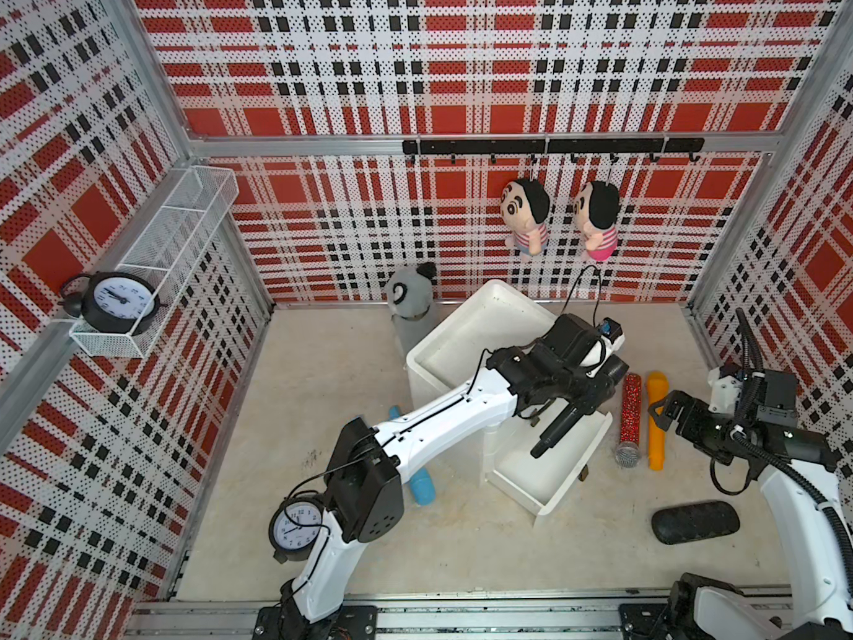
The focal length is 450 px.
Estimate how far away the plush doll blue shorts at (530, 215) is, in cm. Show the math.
Edges: (514, 181), (545, 249)
Physical span ≈ 16.0 cm
Span in pixels = √((545 − 514)² + (249 − 181)²) = 75 px
Depth = focal length × physical span / span in pixels = 450 × 16.0 / 75 = 96.0 cm
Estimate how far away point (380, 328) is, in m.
1.191
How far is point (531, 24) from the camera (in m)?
0.769
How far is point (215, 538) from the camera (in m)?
0.838
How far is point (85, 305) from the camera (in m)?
0.624
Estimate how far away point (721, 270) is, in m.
1.144
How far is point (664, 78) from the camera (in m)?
0.836
